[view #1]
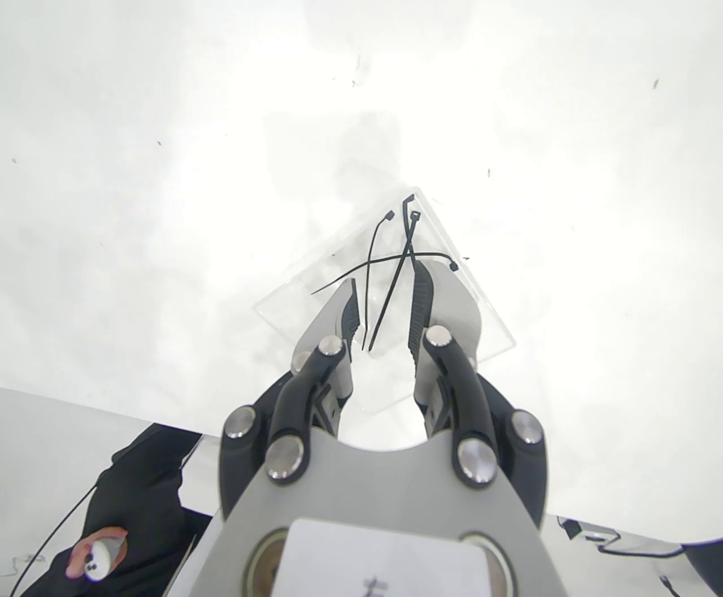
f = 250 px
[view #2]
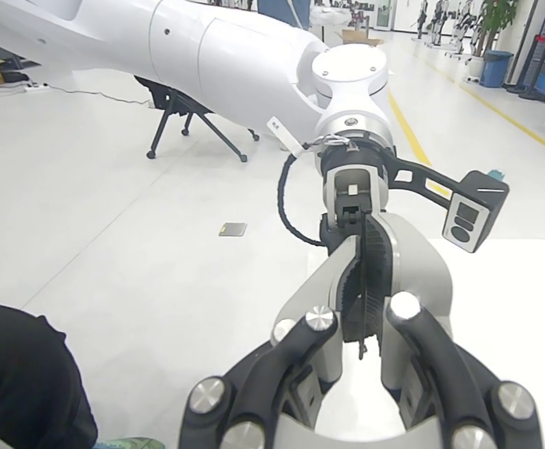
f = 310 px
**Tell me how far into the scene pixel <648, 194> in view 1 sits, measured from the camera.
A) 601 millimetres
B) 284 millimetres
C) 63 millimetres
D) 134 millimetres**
D

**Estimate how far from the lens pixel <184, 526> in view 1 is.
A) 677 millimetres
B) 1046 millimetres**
A

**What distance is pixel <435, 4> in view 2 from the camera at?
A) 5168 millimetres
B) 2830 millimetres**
A

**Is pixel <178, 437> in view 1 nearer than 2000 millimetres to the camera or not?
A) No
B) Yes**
B

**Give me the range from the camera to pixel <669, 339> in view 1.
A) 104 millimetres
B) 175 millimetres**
B

